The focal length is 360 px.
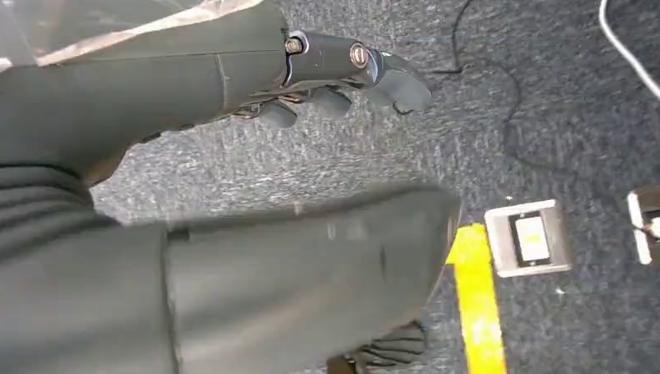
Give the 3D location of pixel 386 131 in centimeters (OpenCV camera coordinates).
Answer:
(10.2, -9.9, 63.9)

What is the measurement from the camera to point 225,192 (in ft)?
2.533

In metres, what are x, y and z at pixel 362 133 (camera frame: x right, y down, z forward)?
(0.060, -0.098, 0.655)

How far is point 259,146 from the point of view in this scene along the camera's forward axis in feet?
2.411

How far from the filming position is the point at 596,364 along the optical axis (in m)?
0.555

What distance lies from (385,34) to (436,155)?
23.3 centimetres

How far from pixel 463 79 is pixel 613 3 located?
23.8 centimetres

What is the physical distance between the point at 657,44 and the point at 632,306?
397 mm

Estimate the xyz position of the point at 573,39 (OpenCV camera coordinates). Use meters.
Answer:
(0.379, -0.229, 0.541)

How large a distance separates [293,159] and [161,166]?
1.134 feet

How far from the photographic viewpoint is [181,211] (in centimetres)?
82.0

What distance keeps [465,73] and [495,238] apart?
27.9 centimetres

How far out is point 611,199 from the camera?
1.758 ft

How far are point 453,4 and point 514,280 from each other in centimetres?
47.2

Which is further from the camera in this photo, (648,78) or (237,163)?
(237,163)

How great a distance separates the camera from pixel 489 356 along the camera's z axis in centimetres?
59.9

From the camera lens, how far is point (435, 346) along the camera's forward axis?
62.6 cm

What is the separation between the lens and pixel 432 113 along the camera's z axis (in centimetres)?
61.0

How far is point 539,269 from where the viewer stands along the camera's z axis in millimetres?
565

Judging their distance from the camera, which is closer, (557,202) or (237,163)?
(557,202)
